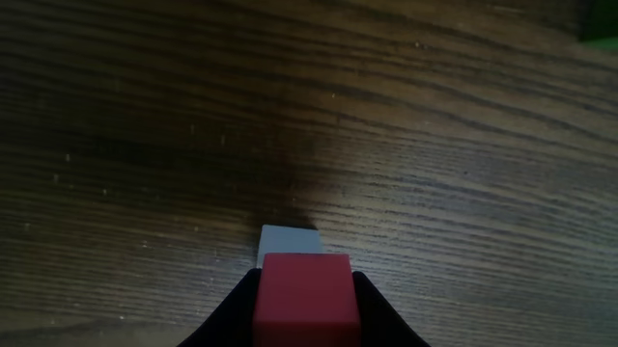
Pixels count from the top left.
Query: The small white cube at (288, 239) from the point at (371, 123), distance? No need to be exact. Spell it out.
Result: six centimetres
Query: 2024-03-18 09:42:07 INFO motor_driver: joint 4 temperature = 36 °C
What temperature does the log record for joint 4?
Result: 36 °C
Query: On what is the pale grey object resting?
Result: The pale grey object is resting on a wood-grain surface.
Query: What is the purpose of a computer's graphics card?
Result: A graphics card processes and renders images for output to a display.
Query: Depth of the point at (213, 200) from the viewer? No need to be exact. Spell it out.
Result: fourteen centimetres
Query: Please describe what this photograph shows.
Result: The photograph shows a dark wood-grain surface with a pale grey block-like object and a red block-shaped item flanked by black parts at the bottom edge, while part of a green object appears in the upper right corner.
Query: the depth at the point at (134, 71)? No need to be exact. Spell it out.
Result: twelve centimetres
